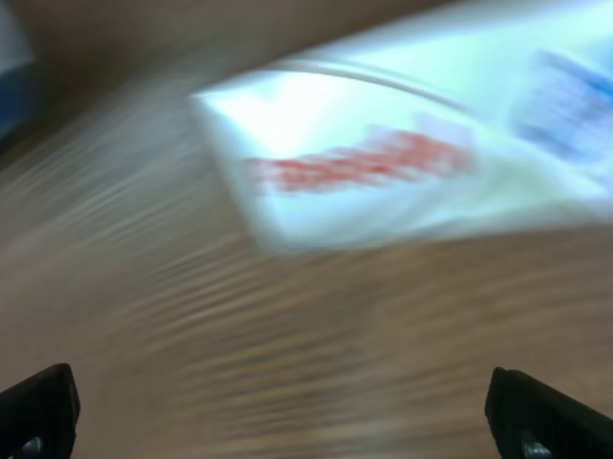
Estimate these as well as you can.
proximity winner point <200, 339> vs point <592, 168>: Point <592, 168>
point <13, 443> distance from lens: 7.1 cm
camera range to point <97, 144>: 14.4 cm
camera range to point <579, 60>: 10.8 cm
camera-nearest of point <333, 27> and point <131, 282>: Point <333, 27>
